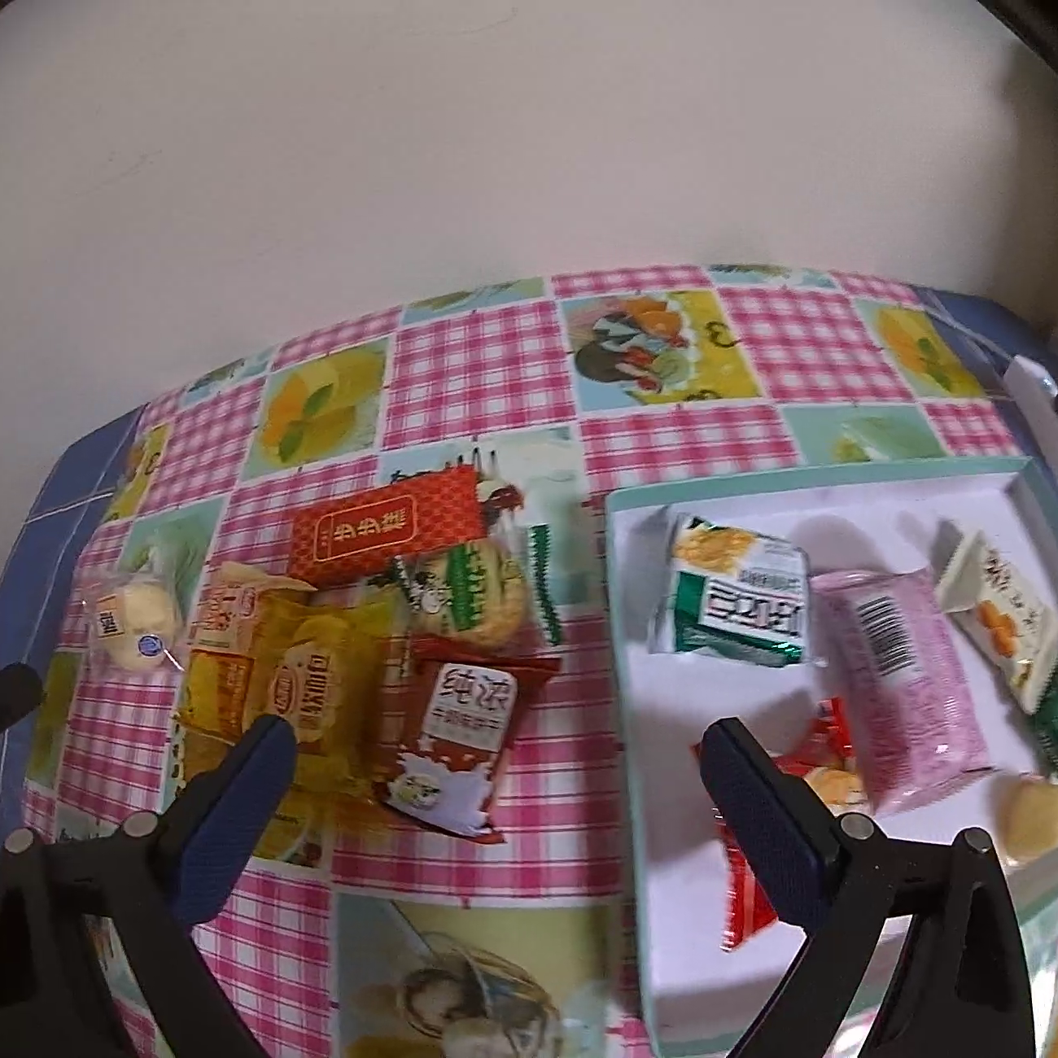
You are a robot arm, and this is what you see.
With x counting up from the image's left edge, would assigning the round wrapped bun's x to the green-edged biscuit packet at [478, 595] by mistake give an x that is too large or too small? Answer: Too small.
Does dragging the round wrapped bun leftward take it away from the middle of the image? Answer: Yes.
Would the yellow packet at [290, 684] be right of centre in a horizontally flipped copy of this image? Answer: Yes.
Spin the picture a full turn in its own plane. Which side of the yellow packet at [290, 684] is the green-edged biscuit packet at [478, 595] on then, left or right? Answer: Right.
